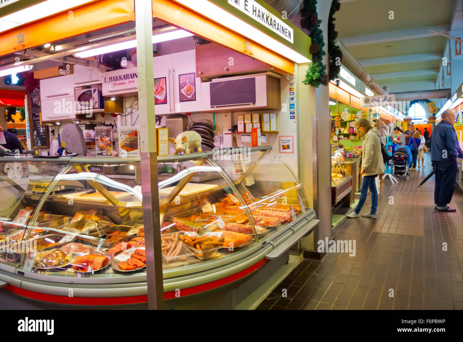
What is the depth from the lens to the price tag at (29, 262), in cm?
251.4
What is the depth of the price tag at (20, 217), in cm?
324.4
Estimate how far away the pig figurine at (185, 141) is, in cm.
325.4
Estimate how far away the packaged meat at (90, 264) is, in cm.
250.6
